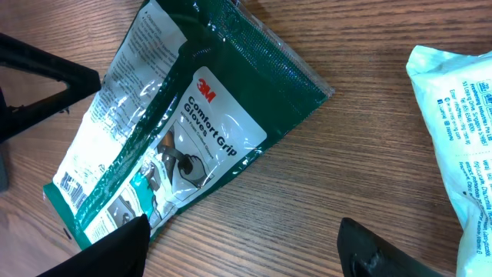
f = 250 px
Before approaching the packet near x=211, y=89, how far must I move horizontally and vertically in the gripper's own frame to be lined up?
The alignment correction needed for the packet near x=211, y=89 in the gripper frame is 2.1 cm to the left and 3.4 cm up.
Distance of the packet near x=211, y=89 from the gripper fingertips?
Right now, the packet near x=211, y=89 is 9.2 cm from the gripper tips.
